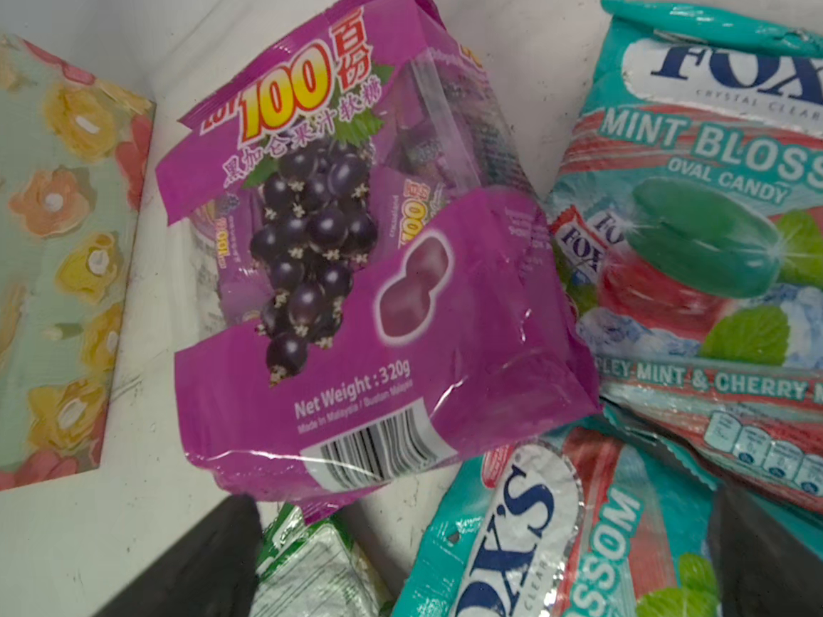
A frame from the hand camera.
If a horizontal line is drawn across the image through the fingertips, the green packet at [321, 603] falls below it.
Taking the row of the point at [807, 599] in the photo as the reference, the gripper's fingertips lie above it.
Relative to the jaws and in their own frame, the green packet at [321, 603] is 6 centimeters left, 12 centimeters down and 5 centimeters forward.
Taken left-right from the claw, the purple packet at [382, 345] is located 3 centimeters left.
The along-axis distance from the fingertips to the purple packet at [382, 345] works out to 7 centimeters.
